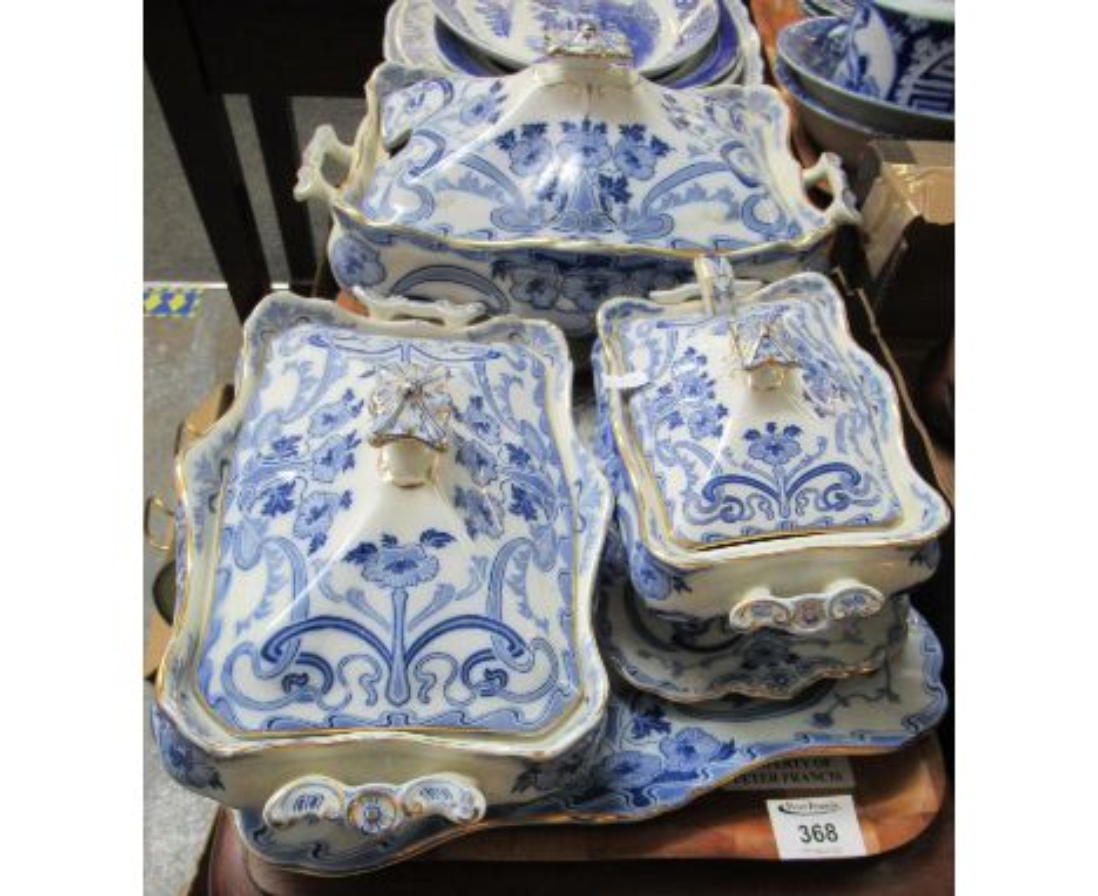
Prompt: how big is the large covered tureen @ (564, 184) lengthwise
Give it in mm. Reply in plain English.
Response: I'd guess 342 mm.

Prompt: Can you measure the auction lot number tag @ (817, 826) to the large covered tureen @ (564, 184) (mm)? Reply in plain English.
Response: Estimated: 406 mm.

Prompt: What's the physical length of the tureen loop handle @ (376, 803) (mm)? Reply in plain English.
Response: I'd guess 97 mm.

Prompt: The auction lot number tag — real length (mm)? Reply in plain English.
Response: That's around 48 mm.

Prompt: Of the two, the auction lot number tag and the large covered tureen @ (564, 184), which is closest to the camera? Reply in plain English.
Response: The auction lot number tag is nearer.

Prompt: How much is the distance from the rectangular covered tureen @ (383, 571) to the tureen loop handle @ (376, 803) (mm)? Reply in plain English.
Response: I'd say 113 mm.

